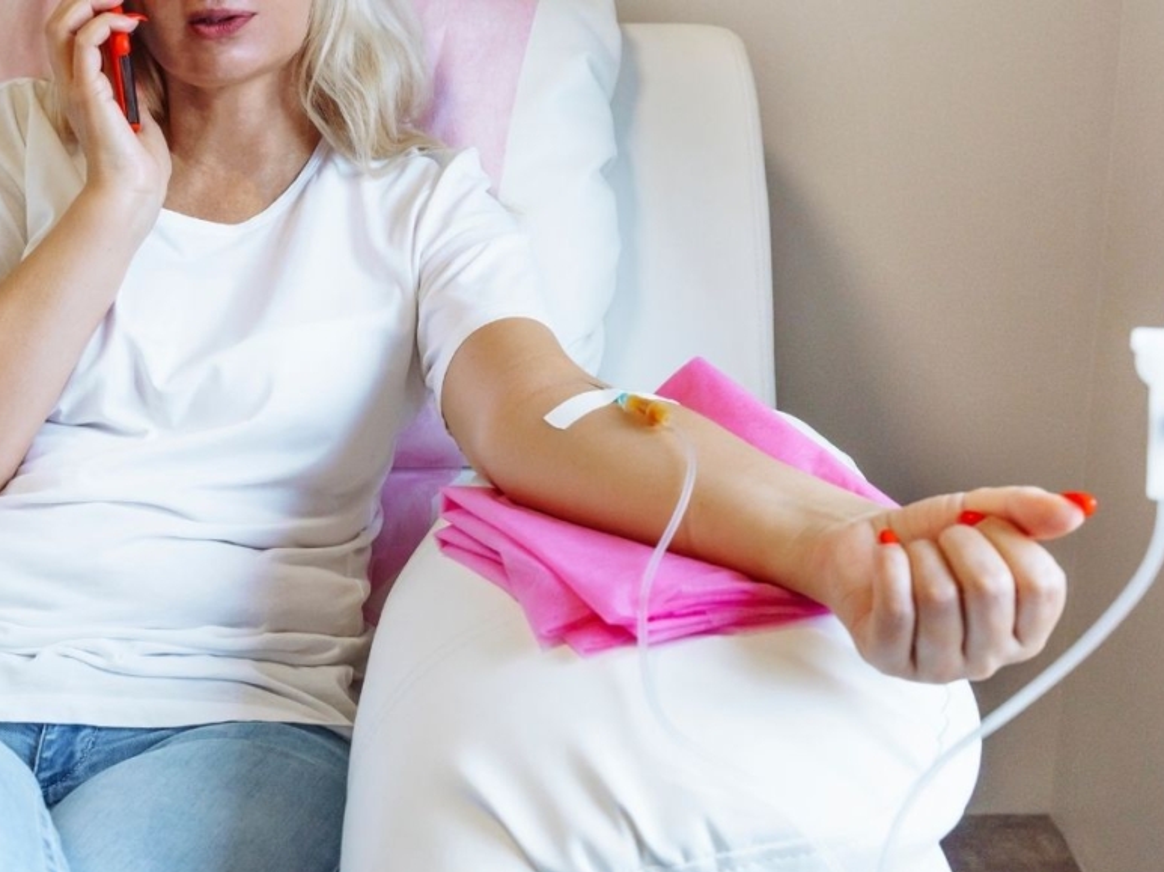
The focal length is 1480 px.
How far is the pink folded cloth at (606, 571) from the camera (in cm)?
84.9
